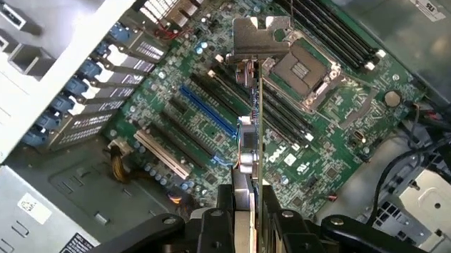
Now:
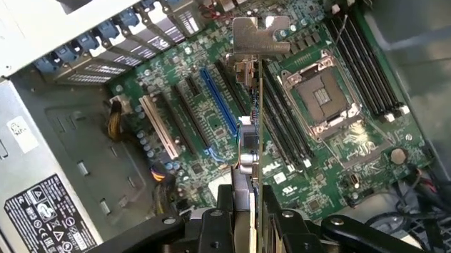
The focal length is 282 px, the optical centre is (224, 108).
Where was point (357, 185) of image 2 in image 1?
[364, 140]
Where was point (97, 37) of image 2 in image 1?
[70, 97]
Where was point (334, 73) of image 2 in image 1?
[303, 44]
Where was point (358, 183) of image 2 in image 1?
[364, 138]
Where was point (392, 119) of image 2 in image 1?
[372, 66]
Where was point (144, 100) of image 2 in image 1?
[139, 135]
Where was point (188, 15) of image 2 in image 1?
[144, 45]
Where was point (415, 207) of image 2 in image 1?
[428, 139]
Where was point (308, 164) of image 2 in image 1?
[311, 138]
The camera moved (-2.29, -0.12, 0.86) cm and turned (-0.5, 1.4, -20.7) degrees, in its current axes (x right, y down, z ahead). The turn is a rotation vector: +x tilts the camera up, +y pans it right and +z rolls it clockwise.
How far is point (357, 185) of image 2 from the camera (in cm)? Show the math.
Same point in image 1: (364, 140)
Lens distortion: small
Corrected for the turn = (364, 140) rotated by (0.5, -1.4, 20.7) degrees = (336, 183)
Parallax in x = 336 - 357 = -21 px
Pixels from centre = 336 - 224 = 112 px
Depth = (focal length * move right - pixels from centre * move ahead) / parallax = (282 * (-2.29) - 112 * 0.86) / (-21) = (-645.78 - 96.32) / (-21) = -742.1 / (-21) = 35.3 cm
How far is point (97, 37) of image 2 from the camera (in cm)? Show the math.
Same point in image 1: (70, 97)
Lens distortion: small
Corrected for the turn = (70, 97) rotated by (0.5, -1.4, 20.7) degrees = (75, 39)
Parallax in x = 75 - 97 = -22 px
Pixels from centre = 75 - 224 = -149 px
Depth = (focal length * move right - pixels from centre * move ahead) / parallax = (282 * (-2.29) - (-149) * 0.86) / (-22) = (-645.78 - (-128.14)) / (-22) = -517.64 / (-22) = 23.5 cm
